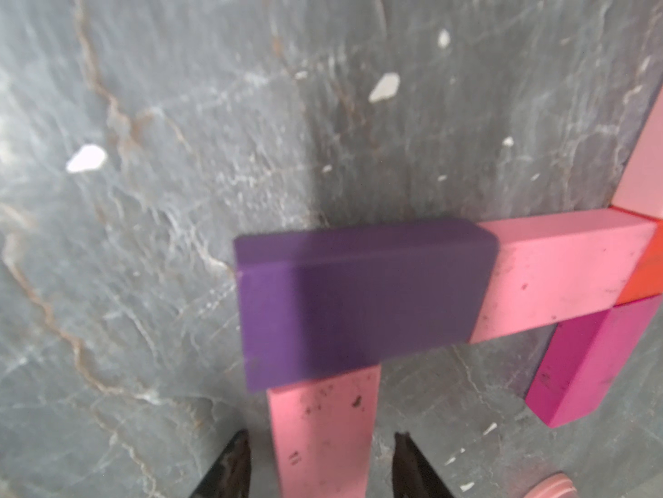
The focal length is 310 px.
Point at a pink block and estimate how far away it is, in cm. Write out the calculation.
Location: (323, 450)
Opposite edges: (275, 456), (371, 443)
Span in the image = √((371 − 275)² + (456 − 443)²) = 97 px
Actual span ≈ 2.8 cm
Depth = focal length × actual span ÷ span in the image = 310 × 2.8 ÷ 97 = 8.9 cm
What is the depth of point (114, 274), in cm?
6.2
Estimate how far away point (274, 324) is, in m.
0.061
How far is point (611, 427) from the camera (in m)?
0.208
